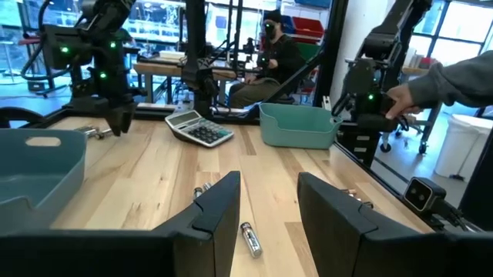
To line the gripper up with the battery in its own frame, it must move 16.3 cm down.
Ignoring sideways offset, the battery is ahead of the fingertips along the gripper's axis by 15.3 cm.
